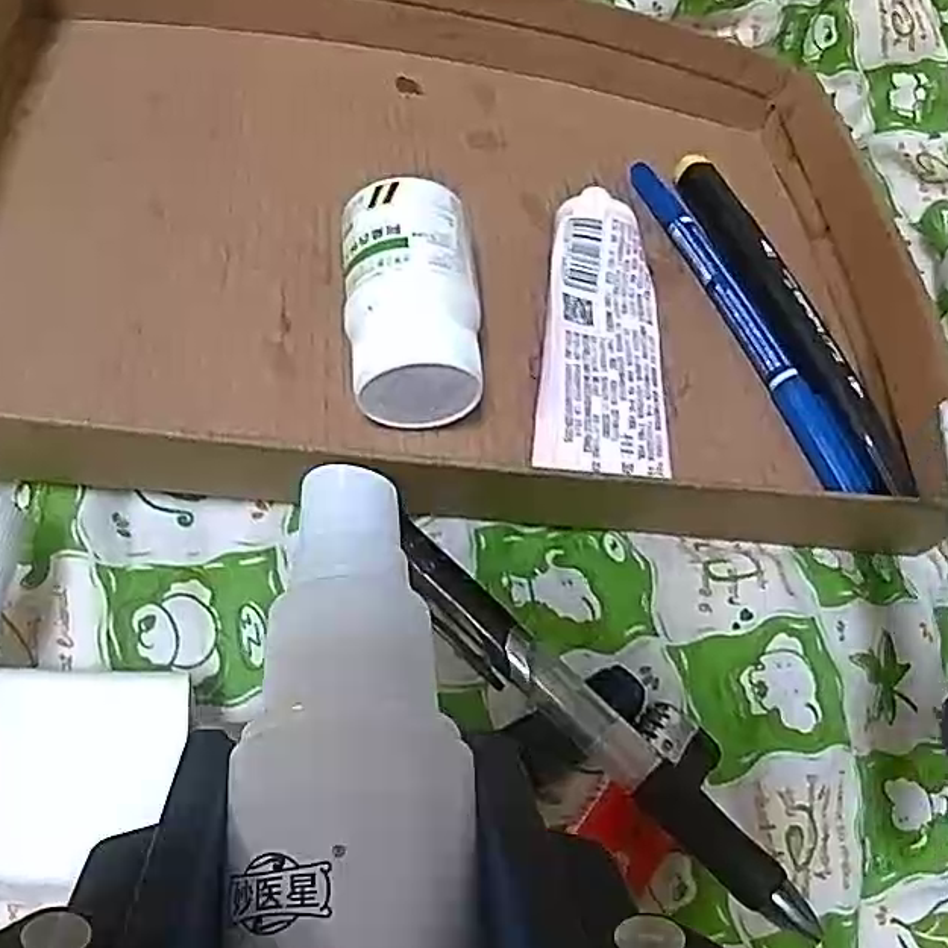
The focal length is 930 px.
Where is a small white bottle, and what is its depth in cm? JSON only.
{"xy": [414, 320], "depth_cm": 20.8}
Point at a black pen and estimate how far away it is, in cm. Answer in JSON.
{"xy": [801, 320], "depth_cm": 26.2}
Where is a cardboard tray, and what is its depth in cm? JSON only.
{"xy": [210, 260], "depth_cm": 24.7}
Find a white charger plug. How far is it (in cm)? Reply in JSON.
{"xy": [65, 791], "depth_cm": 16.9}
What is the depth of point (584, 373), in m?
0.238
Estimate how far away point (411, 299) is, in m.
0.210
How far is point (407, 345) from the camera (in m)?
0.207
